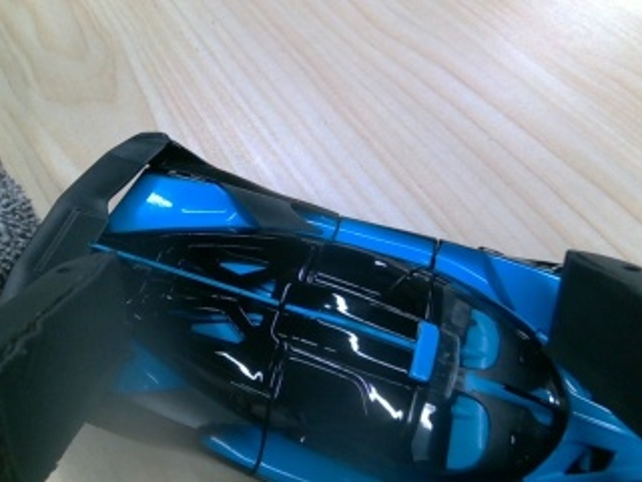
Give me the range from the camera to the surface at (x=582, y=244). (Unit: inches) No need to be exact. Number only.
5
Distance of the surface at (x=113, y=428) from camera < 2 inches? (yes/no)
no
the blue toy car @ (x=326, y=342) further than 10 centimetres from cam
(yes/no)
no
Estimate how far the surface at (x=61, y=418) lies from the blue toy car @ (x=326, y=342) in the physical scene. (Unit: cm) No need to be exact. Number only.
5
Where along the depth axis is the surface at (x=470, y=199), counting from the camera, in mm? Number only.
142
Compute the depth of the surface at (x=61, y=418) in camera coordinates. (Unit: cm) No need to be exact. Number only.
6
